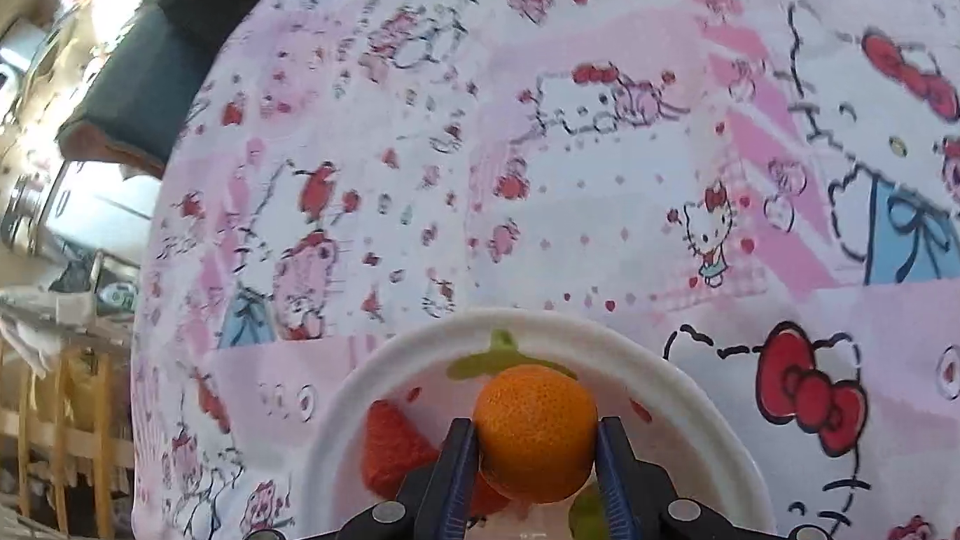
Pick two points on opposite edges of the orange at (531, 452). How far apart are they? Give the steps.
True span ≈ 3.9 cm
Edge pixels: (526, 501), (540, 366)
Span in the image = √((540 - 526)² + (501 - 366)²) = 136 px
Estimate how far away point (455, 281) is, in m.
0.18
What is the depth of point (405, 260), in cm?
19.0
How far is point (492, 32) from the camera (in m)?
0.21
